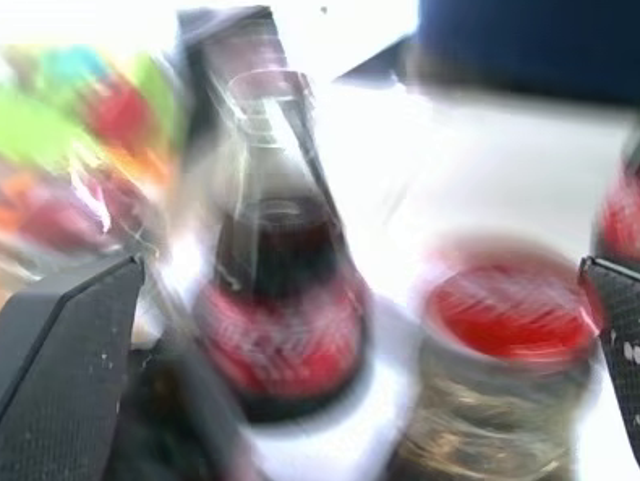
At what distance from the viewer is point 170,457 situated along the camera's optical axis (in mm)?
152

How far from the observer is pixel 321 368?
21.9 cm

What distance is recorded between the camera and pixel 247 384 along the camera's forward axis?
0.722 feet

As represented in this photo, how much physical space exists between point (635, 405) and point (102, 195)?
14.02 inches

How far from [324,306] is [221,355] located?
1.56 inches

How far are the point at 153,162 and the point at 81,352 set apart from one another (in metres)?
0.359

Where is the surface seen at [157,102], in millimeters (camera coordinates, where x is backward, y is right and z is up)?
(-438, -112, 96)

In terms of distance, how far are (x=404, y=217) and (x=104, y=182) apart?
0.679ft

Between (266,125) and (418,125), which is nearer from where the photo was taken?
(266,125)

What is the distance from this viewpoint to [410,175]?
0.515m

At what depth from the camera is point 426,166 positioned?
1.748 ft

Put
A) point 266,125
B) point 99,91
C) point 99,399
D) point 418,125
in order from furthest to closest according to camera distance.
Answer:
point 418,125 > point 99,91 > point 266,125 > point 99,399

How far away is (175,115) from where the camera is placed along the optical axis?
0.456 metres

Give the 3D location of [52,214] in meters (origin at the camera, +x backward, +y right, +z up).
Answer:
(-0.391, -0.166, 0.016)

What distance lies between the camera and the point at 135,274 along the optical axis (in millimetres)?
94

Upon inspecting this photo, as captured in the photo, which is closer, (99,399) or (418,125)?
(99,399)

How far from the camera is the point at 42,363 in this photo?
66 mm

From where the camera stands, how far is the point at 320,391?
220 millimetres

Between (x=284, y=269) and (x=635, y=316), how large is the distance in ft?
0.436

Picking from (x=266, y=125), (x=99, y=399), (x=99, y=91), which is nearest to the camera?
(x=99, y=399)

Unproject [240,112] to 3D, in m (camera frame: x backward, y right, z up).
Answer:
(-0.197, -0.025, 0.040)
